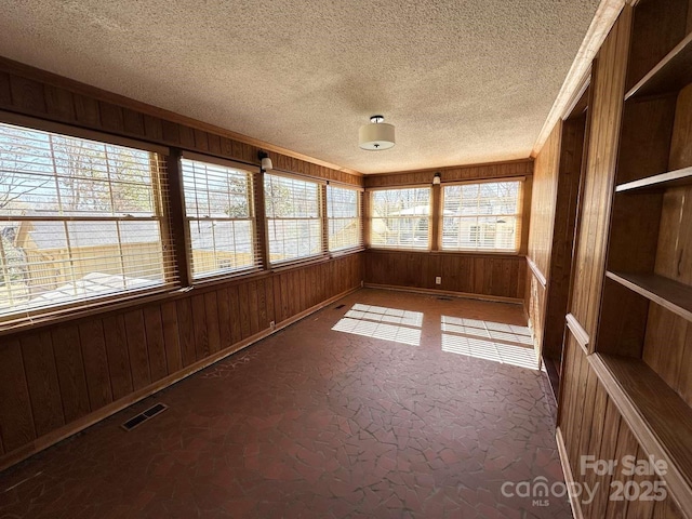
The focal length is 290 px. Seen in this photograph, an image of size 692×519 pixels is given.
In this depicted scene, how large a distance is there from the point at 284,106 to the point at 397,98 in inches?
34.8

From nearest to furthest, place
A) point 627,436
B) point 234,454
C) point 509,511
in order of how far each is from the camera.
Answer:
point 627,436 → point 509,511 → point 234,454

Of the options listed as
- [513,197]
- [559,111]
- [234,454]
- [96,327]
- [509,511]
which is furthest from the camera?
[513,197]

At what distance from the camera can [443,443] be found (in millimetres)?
1846

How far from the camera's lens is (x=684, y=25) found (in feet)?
3.43

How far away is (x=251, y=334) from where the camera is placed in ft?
11.0

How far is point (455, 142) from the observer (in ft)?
11.2

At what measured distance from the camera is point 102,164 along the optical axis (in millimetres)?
2078

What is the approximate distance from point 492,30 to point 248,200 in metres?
2.64

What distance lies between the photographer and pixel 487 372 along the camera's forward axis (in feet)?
8.75

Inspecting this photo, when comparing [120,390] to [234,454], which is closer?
[234,454]

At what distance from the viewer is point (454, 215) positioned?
511cm

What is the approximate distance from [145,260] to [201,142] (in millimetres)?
1194

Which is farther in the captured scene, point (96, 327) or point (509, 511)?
point (96, 327)

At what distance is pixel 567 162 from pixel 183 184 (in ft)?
11.0

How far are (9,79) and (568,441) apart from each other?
12.6 feet

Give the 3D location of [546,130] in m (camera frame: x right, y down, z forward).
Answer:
(2.11, -1.36, 3.02)

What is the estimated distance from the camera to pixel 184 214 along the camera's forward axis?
259cm

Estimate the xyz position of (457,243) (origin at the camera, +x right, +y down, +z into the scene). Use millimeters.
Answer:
(2013, -282, 5168)

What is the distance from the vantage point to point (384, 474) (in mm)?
1637

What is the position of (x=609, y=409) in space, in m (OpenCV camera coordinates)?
(1.08, 0.62, 1.18)

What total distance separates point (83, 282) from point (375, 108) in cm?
254

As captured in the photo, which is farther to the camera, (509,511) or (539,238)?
(539,238)
